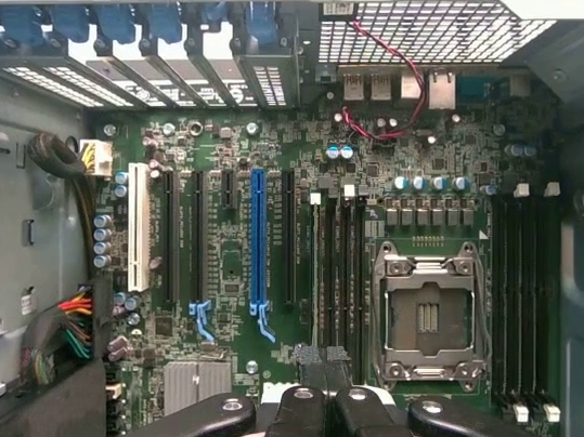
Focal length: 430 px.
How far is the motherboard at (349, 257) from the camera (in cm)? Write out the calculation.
True span ≈ 31.8 cm
Edge pixels: (96, 257), (557, 257)
Apparent span = 557 − 96 = 461 px
Depth = focal length × true span ÷ apparent span = 430 × 31.8 ÷ 461 = 29.7 cm
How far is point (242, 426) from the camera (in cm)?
8.8
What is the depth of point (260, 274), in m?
0.287
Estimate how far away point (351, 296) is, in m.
0.295
